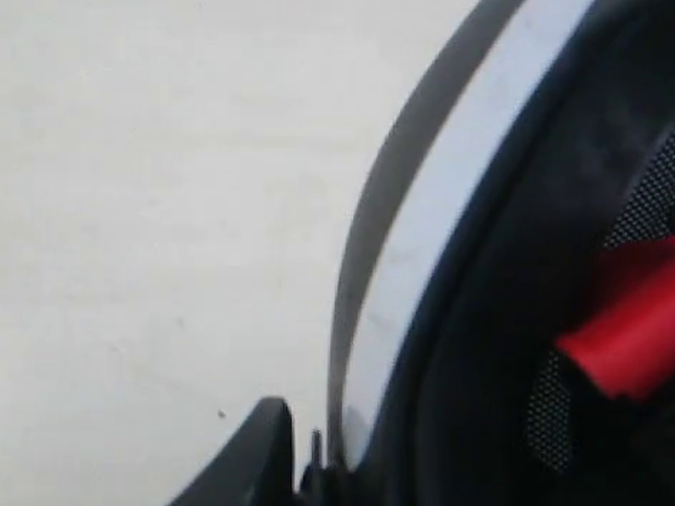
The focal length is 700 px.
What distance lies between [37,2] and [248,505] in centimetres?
45.3

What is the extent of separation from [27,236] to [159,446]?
0.463ft

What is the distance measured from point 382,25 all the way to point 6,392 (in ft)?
1.078

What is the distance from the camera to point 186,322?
412 millimetres

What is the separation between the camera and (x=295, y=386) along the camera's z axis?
1.345 ft

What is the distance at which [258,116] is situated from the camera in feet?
1.500

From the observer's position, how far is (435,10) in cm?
50.2

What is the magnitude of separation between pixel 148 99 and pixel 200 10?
0.074 metres

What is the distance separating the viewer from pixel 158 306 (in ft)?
1.353

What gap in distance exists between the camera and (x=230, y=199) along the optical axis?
1.438 ft

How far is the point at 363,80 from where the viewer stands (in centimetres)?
47.7

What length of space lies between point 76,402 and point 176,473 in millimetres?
66

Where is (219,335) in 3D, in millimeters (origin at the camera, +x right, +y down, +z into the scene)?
(-68, 48, 412)

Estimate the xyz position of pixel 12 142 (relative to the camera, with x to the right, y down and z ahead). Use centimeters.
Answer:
(-19.0, -6.5, 42.8)

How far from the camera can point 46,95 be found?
44.0 centimetres

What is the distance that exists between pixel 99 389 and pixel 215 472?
1.075 ft

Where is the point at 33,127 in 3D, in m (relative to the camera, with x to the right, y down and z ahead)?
(-0.180, -0.074, 0.433)

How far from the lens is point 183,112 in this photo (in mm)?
451
